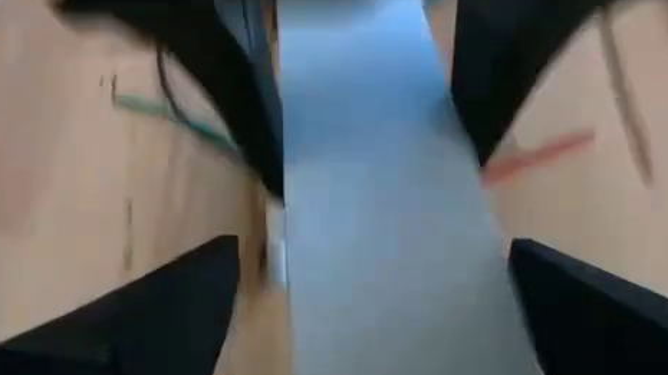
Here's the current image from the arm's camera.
The front-to-back separation from point (489, 39) back to point (16, 217) is 47 mm.
